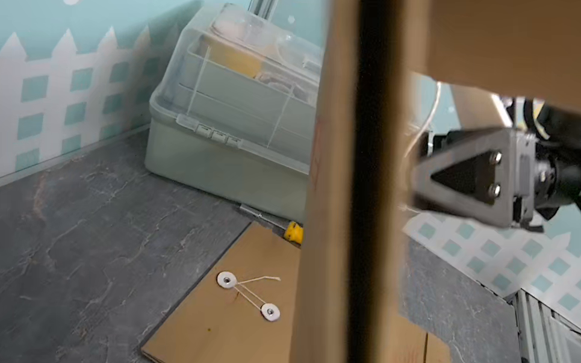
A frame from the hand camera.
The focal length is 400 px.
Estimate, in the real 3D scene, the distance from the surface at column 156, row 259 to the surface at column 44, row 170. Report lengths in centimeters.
Roughly 17.4 cm.
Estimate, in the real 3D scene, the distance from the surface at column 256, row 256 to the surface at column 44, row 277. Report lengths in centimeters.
Roughly 23.4 cm.
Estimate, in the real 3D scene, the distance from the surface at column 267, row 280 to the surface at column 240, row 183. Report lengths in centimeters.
Roughly 13.8 cm.
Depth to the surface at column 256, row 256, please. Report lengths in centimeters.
The depth is 57.0 cm.
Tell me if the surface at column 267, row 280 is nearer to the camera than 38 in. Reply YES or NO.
YES
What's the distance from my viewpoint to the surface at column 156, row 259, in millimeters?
Maybe 511 mm.
